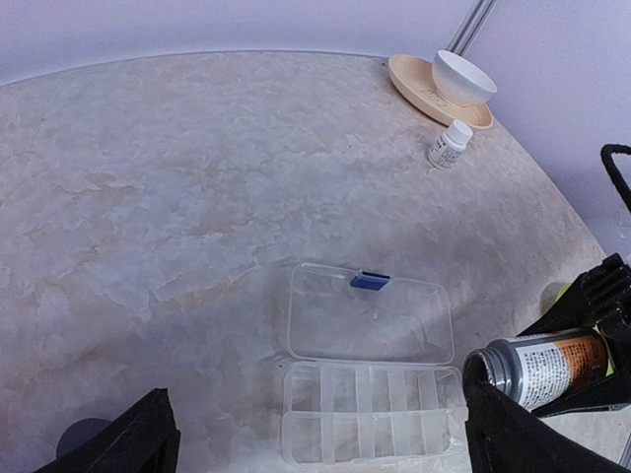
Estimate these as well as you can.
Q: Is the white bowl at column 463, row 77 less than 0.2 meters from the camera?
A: No.
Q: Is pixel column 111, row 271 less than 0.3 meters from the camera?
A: Yes.
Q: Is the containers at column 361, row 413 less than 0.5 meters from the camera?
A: Yes.
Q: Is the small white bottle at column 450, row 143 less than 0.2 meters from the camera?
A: No.
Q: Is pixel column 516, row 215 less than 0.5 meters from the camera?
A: Yes.
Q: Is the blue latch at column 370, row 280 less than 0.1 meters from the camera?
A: No.
